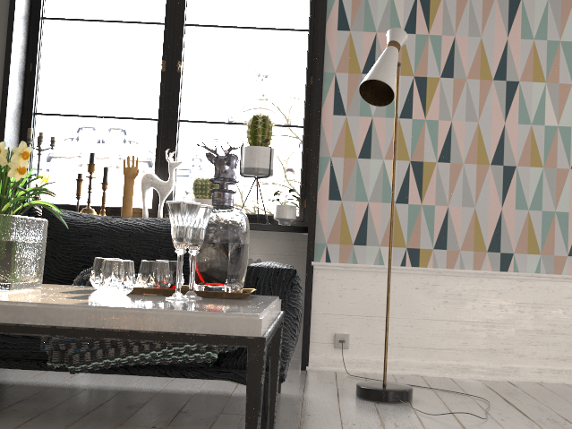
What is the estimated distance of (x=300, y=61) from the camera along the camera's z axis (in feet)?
118

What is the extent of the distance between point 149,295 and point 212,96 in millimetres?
34531

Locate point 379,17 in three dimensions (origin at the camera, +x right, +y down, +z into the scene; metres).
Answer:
(0.54, -1.13, 4.52)

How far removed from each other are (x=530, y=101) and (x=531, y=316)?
1212 mm

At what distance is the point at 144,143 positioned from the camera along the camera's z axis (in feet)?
118

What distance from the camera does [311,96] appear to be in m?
4.71

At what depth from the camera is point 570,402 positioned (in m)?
3.73

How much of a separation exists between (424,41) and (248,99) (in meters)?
31.7

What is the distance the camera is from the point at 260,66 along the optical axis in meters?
35.9

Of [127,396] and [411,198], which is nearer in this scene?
[127,396]

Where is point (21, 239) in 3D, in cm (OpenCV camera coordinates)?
(-61, 6, 186)

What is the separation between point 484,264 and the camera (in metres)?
4.42

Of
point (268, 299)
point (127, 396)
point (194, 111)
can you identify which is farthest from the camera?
point (194, 111)

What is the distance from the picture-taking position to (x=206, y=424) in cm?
291

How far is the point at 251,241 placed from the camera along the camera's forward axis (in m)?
4.77

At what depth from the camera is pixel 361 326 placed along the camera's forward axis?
4.42 m

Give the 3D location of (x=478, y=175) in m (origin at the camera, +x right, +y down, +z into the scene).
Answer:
(1.09, -0.22, 4.45)

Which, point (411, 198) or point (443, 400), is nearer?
point (443, 400)

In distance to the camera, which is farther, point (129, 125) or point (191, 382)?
point (129, 125)

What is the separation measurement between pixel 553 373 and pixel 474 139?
1.37 meters

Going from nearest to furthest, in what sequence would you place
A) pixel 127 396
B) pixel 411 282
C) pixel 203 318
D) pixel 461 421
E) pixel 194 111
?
pixel 203 318, pixel 461 421, pixel 127 396, pixel 411 282, pixel 194 111

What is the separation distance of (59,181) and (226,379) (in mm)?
34784

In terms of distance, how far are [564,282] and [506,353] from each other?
512 mm
